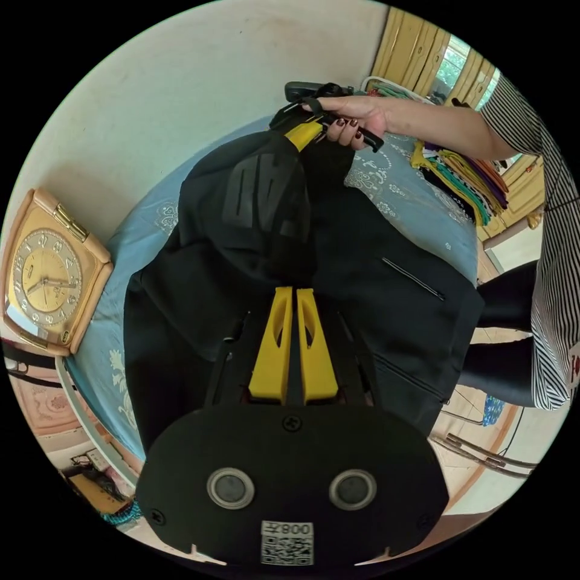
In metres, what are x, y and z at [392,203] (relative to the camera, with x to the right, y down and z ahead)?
(0.283, -0.257, 0.386)

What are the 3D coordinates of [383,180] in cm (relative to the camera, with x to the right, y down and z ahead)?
(28.3, -35.3, 40.7)

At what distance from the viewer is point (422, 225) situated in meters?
0.375

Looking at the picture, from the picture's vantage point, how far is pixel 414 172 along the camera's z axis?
17.11 inches

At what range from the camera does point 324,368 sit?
70 mm

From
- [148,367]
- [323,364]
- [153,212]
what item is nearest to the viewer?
[323,364]

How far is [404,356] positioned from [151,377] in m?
0.506

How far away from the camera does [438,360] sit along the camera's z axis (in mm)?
280

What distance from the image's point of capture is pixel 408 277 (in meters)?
0.323

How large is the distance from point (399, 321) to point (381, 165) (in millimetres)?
519

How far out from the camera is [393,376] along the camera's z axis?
27.6 cm

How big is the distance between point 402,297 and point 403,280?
4.0cm

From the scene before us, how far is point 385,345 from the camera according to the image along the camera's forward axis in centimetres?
28.9

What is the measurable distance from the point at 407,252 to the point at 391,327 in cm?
18.4

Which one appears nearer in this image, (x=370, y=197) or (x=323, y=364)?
(x=323, y=364)

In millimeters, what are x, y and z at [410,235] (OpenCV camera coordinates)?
(312, -156, 364)

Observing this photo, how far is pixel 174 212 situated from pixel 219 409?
47.6 cm

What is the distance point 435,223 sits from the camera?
38.2 centimetres

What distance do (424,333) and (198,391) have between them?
0.477 metres

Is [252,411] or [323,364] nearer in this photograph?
[252,411]

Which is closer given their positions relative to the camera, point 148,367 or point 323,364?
point 323,364

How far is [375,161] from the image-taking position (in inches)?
16.83

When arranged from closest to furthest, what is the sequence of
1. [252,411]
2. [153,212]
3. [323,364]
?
1. [252,411]
2. [323,364]
3. [153,212]
